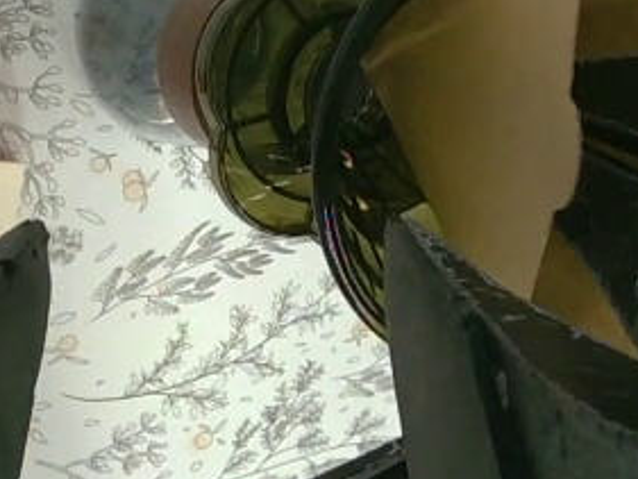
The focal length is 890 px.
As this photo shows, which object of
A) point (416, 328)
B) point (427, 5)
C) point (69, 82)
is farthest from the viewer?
point (69, 82)

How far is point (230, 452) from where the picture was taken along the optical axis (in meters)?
0.451

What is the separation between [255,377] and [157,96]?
5.93 inches

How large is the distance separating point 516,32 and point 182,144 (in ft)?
0.818

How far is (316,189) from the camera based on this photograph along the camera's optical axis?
0.586 feet

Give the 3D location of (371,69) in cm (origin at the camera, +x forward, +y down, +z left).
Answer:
(17.6, -3.4, -1.0)

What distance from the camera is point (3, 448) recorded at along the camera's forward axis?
117mm

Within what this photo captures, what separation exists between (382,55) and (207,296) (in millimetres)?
257

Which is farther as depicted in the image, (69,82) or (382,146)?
(69,82)

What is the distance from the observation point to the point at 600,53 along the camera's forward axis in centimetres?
17.6

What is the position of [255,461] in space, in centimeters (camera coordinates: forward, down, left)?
(46.0, 11.0, 3.3)

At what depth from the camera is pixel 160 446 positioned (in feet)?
1.406

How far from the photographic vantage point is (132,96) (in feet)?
1.202

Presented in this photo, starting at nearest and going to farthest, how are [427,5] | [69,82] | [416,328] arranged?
[416,328], [427,5], [69,82]

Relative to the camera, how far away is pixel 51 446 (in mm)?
400

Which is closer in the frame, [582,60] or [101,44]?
[582,60]

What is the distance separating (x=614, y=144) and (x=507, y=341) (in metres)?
0.081

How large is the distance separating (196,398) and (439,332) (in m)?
0.332

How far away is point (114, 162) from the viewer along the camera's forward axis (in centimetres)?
37.2

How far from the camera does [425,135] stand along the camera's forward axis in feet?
0.565

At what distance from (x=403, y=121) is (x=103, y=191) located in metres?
0.225

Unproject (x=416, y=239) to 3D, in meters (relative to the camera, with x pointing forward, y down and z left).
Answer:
(0.134, 0.000, -0.014)
